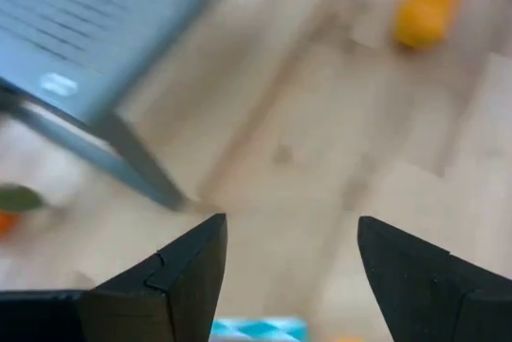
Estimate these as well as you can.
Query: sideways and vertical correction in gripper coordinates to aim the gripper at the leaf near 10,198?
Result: 0.211 m left, then 0.044 m down.
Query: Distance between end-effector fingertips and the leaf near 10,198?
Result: 0.247 m.
